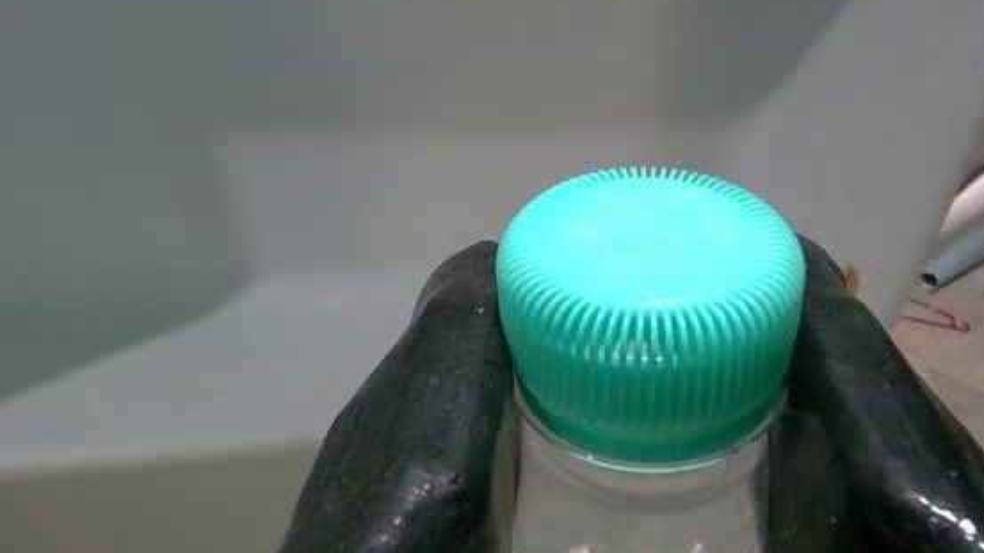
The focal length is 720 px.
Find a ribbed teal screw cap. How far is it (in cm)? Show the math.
Position in the image: (650, 283)
Endpoints: (500, 314), (799, 314)
Apparent size = 799 − 500 = 299 px
Actual size ≈ 2.8 cm
Distance from the camera = focal length × actual size / apparent size = 720 × 2.8 / 299 = 6.7 cm
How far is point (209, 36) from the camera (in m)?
0.21
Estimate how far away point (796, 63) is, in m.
0.23
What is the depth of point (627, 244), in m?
0.07
